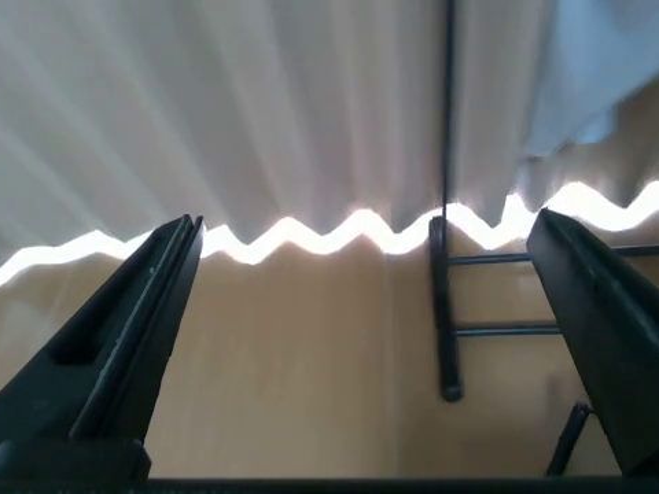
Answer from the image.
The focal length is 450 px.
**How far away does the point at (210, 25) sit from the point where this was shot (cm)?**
64.0 cm

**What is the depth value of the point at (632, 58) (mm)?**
496 mm

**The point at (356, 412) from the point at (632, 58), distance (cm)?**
64.9 cm

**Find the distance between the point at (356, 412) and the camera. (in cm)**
78.3 cm

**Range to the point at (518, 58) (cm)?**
65.5 cm

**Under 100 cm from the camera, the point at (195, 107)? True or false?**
true

